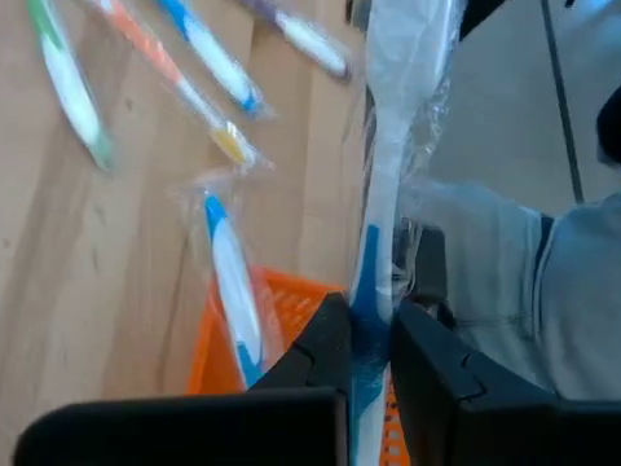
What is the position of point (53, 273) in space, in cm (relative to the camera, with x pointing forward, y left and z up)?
(19.8, 11.8, -1.9)

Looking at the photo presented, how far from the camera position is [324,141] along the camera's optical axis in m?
0.29

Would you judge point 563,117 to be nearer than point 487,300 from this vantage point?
No

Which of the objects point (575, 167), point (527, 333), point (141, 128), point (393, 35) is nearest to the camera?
point (393, 35)

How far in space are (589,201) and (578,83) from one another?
75.1cm

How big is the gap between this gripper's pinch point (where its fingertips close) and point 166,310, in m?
0.14

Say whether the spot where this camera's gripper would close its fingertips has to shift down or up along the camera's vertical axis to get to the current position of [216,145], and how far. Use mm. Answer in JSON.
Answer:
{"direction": "up", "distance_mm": 72}

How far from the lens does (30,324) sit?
0.19 m

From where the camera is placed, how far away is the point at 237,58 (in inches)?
10.92

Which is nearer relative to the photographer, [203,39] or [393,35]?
[393,35]

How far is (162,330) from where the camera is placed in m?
0.21

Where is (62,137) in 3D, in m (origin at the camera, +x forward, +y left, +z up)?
(0.217, 0.125, 0.048)

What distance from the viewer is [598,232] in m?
0.53

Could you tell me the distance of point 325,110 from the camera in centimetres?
29.7

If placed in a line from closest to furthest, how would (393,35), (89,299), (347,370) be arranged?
1. (347,370)
2. (393,35)
3. (89,299)

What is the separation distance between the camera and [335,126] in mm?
297

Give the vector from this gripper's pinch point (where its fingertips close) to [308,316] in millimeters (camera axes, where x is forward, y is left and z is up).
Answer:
(104, 17, -22)

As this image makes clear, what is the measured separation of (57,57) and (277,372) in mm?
226

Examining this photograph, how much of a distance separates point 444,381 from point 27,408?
0.617 feet

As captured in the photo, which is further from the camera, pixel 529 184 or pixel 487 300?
pixel 529 184

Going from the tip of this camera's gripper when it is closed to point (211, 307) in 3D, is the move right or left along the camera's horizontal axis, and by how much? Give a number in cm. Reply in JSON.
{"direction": "left", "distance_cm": 5.5}

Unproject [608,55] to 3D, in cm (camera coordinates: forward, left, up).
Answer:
(250.1, -185.9, 111.0)

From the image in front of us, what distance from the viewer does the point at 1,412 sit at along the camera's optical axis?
0.17 metres

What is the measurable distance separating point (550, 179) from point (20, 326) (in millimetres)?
2061

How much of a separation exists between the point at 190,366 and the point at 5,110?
15.3 centimetres

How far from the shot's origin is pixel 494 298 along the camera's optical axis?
594 mm

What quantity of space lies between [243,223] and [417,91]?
0.17 m
